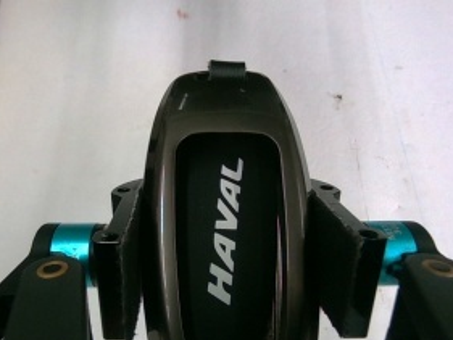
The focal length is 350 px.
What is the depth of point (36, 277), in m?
0.064
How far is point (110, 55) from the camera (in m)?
0.265
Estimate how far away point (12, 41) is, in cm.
26.9
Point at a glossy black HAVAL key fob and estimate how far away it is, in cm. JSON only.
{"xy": [226, 234], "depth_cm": 7.5}
